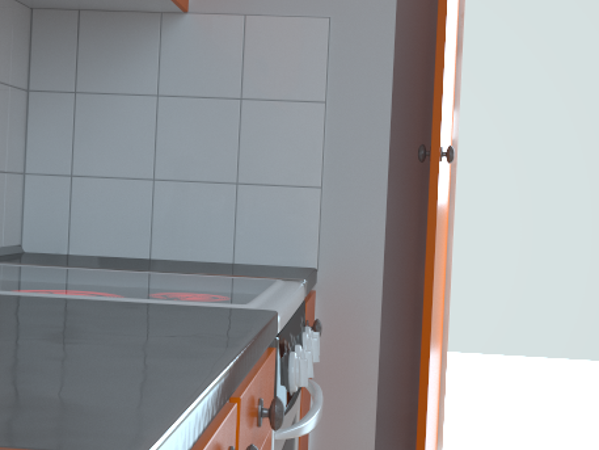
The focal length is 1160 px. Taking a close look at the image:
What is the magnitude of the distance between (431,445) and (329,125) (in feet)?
2.99

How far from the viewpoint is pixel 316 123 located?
2545 mm

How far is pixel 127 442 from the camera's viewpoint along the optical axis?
2.33 ft

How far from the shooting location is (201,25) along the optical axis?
2557 mm

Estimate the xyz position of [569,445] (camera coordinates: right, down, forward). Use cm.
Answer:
(241, 196, 1049)

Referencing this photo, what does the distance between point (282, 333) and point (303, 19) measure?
1.07 metres

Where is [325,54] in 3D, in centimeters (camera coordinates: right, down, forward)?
(6, -37, 254)

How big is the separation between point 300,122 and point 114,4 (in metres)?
0.48

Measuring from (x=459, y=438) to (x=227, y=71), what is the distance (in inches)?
332

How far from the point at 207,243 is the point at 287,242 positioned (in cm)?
18

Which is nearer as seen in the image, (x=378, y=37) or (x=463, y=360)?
(x=378, y=37)

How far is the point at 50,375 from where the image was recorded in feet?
3.09

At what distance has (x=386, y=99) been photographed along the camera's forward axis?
2539 millimetres

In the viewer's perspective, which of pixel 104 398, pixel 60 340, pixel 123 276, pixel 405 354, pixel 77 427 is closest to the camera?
pixel 77 427

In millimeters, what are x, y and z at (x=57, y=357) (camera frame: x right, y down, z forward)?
(-219, 119, 1044)

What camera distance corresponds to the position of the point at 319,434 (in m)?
2.56

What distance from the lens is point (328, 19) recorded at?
2.54m

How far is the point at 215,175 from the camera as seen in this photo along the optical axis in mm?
2563

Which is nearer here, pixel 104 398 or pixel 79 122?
pixel 104 398

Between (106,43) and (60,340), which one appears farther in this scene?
(106,43)

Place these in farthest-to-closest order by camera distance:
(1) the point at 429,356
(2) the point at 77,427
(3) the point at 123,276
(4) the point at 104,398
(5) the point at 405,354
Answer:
(5) the point at 405,354
(1) the point at 429,356
(3) the point at 123,276
(4) the point at 104,398
(2) the point at 77,427

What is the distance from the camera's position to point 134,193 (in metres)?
2.58

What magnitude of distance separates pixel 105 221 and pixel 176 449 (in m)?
1.84
